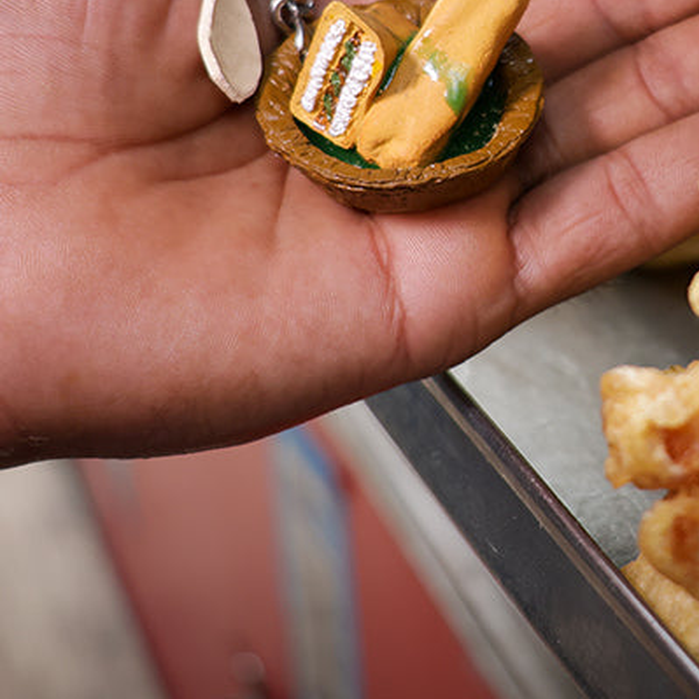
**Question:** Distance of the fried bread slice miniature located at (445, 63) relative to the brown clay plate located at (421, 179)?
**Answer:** Roughly 2.4 cm in a straight line.

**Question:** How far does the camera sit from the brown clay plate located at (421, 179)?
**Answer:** Its depth is about 28.1 cm.

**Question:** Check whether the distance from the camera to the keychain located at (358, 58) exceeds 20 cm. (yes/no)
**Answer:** Yes

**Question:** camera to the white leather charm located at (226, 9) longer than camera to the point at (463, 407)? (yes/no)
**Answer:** Yes

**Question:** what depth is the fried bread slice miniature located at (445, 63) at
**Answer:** The depth is 29.4 cm.

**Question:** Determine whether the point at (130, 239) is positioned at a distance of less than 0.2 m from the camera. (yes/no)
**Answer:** No

